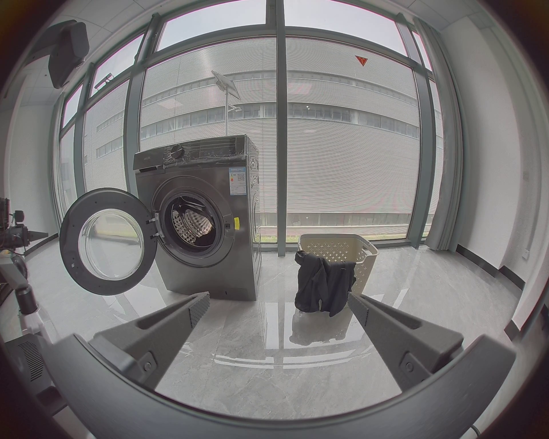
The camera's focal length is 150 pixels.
1. Is the spot at pixel (368, 96) further away from the camera than the spot at pixel (182, 270)? Answer yes or no.
yes
2. Is the spot at pixel (244, 195) further away from the camera than the spot at pixel (335, 204)? Answer yes or no.
no
3. Is the spot at pixel (313, 235) further away from the camera than the spot at pixel (235, 131)? Answer yes or no.
no
4. Guess how far the spot at pixel (165, 104) is from the lens. I need it in inches. No need to be exact.
39
